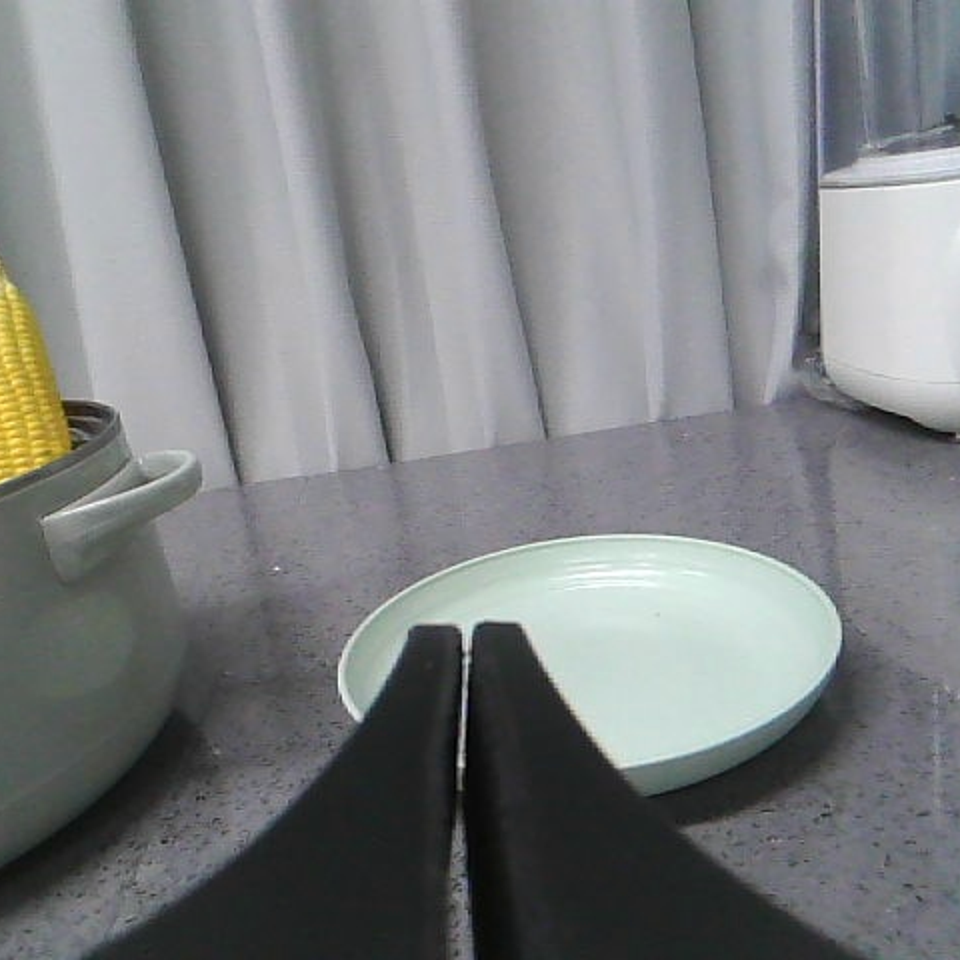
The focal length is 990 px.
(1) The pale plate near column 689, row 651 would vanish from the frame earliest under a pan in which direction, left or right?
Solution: Left.
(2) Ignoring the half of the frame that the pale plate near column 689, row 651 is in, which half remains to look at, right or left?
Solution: Left.
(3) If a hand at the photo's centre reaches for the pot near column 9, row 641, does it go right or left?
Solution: Left.
